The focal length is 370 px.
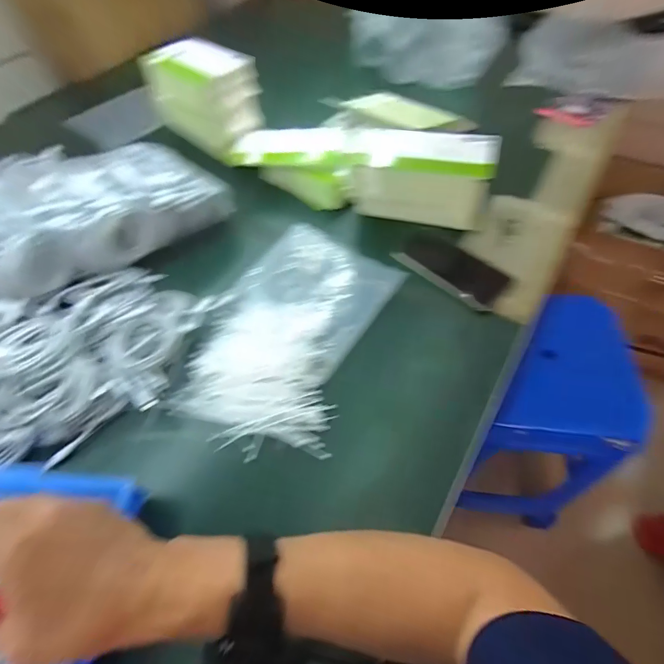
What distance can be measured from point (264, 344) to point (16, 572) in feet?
0.99

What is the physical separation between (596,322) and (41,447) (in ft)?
2.77

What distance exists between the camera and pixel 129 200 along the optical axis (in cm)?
46.6

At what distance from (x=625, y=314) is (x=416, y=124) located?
860mm

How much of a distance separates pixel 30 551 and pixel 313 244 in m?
0.46

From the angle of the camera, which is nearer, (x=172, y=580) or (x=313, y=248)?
(x=172, y=580)

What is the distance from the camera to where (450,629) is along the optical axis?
24.8 cm

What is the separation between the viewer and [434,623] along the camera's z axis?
9.85 inches

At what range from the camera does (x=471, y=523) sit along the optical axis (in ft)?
3.35

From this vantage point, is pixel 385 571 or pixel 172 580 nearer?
pixel 172 580

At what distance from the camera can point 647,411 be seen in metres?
0.61

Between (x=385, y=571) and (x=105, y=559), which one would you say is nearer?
(x=105, y=559)

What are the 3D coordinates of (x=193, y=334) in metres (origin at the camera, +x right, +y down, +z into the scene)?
(-0.175, 0.003, 0.467)

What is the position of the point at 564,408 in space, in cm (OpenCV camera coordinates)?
(41.2, 13.6, 65.5)

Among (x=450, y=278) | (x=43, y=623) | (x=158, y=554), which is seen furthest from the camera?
(x=450, y=278)

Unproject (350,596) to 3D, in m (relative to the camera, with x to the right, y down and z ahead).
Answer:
(0.012, 0.183, 0.256)

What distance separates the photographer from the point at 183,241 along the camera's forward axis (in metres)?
0.55

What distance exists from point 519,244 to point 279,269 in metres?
0.34

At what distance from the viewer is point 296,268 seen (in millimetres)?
525

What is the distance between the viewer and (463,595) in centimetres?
25.6

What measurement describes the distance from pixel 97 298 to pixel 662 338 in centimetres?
135.1

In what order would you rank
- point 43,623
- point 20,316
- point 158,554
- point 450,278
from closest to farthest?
point 43,623
point 158,554
point 20,316
point 450,278

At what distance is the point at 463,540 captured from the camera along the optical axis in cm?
99.6
